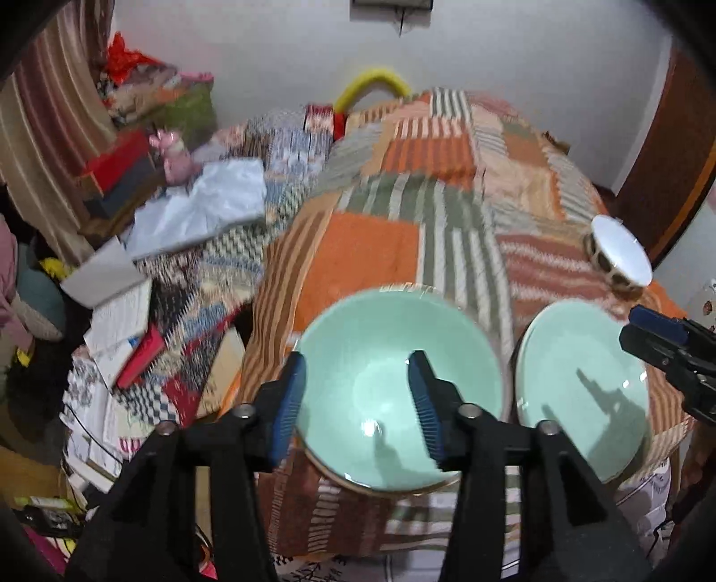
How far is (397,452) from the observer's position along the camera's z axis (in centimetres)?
14.9

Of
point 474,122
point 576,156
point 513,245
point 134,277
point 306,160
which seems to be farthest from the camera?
point 576,156

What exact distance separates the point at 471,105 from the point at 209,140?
96.6cm

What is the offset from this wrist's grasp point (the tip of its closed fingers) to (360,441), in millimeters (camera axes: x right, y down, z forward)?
(1, 63, 27)

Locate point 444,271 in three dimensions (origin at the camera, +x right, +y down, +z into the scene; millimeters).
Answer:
(94, -19, 291)

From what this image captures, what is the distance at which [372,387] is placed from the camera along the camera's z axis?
189mm

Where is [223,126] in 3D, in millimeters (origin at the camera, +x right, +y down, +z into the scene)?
(-869, -1043, 1387)

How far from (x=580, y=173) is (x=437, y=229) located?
1.835 feet

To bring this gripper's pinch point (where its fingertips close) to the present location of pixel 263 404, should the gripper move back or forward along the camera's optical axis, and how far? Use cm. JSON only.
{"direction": "back", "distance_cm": 4.8}

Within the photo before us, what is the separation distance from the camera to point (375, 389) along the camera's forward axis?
7.45 inches

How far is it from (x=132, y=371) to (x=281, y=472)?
0.422 meters

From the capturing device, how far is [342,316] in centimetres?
19.9

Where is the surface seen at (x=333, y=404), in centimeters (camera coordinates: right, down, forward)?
(-1.7, 7.7, 17.3)

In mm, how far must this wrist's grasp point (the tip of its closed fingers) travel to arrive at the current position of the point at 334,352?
64

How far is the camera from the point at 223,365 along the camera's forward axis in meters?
0.355

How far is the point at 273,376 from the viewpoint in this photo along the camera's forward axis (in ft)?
0.739

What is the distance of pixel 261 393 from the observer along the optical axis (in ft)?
0.289

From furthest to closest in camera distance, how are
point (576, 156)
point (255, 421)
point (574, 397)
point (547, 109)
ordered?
point (576, 156)
point (547, 109)
point (574, 397)
point (255, 421)

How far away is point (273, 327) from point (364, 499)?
0.181 metres

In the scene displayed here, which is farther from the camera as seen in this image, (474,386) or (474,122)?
(474,122)

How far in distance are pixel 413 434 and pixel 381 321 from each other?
88 millimetres

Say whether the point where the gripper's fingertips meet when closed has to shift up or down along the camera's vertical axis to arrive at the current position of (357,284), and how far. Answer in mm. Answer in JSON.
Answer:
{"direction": "up", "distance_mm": 40}

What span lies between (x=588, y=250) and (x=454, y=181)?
0.838 ft

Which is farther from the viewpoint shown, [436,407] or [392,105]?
[392,105]

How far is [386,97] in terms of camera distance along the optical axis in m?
1.293

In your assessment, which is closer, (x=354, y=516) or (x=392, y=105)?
(x=354, y=516)

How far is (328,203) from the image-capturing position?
379mm
